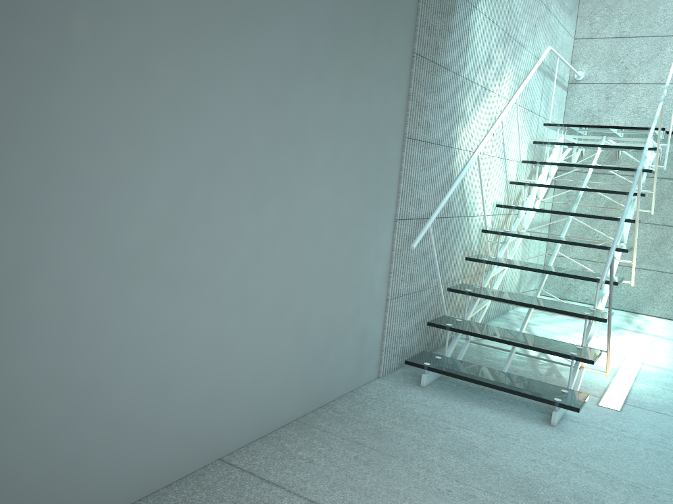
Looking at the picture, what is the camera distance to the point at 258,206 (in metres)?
2.05

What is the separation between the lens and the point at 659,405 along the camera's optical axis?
3.05m

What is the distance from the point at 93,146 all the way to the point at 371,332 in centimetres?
177

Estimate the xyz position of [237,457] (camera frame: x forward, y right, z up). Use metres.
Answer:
(2.11, -0.34, -0.72)

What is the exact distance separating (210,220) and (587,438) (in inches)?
72.4

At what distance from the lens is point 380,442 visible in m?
2.33

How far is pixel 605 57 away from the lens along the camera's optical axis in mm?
5354

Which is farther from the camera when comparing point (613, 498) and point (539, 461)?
point (539, 461)

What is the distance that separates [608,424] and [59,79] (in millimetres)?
2603

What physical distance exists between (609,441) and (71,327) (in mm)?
2181

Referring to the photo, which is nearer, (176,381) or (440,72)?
(176,381)

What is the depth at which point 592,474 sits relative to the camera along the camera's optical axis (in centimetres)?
225

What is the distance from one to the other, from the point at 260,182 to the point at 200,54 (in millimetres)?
484

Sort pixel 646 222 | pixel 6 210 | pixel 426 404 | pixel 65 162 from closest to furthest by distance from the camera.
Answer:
pixel 6 210 → pixel 65 162 → pixel 426 404 → pixel 646 222

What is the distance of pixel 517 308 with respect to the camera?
5093 mm

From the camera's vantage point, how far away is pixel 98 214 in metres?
1.52

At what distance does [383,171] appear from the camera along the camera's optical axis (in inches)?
109

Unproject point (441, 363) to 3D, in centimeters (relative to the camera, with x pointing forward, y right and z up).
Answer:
(304, 53, -56)

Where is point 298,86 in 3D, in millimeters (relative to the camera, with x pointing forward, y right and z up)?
(2138, -135, 599)

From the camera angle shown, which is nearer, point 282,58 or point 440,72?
point 282,58

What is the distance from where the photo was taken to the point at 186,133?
1726 mm

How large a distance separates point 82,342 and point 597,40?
533 centimetres

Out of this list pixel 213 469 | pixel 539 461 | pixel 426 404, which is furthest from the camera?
pixel 426 404
